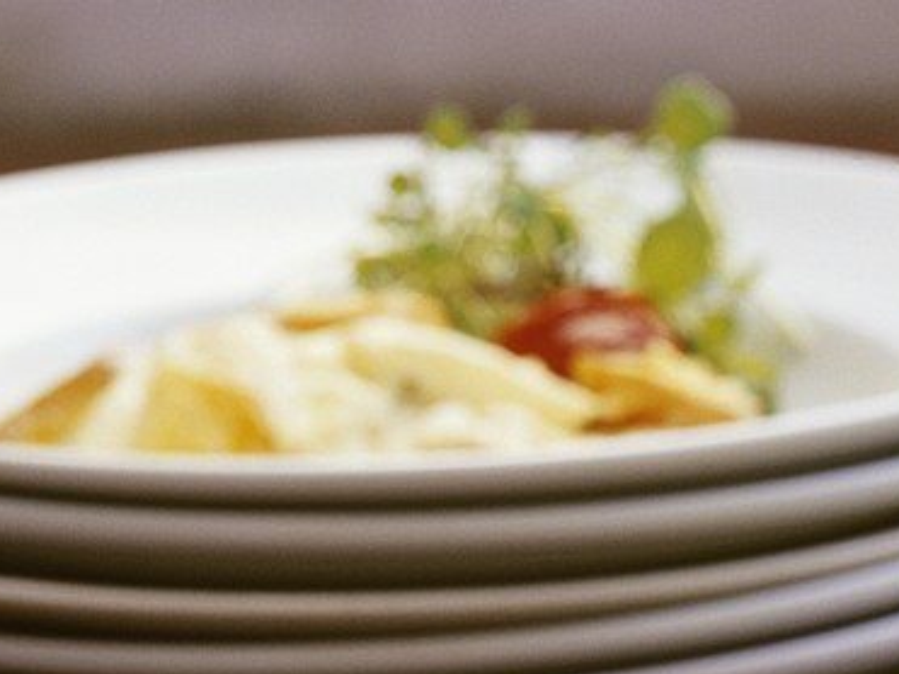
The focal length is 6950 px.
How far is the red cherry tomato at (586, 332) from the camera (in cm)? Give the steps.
Edges: (511, 353), (650, 302)
Real span ~ 3.1 cm
Span in pixels = sqrt((650 - 511)**2 + (353 - 302)**2) = 148 px
Distance = focal length * real span / span in pixels = 6950 * 3.1 / 148 = 145.6 cm
